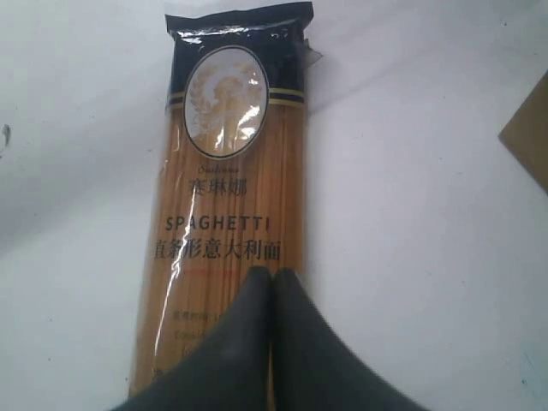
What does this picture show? A packet of spaghetti lies on a white surface, with a dark, blurry shape, probably part of the gripper, at the bottom of the view.
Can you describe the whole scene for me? A long, clear packet of spaghetti with a dark top and an oval emblem lies on a plain white surface. Part of a brown, cardboard-like object shows at the right edge. A dark, out-of-focus shape, likely part of the gripper, rises from the bottom and covers a bit of the packet.
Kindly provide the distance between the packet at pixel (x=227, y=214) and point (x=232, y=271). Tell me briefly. Somewhere around 1.2 in.
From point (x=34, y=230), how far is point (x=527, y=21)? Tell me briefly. Just about 13.3 in.
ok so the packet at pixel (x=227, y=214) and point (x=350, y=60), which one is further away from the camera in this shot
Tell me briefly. Point (x=350, y=60), I'd say.
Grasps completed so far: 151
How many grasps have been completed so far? 151 grasps
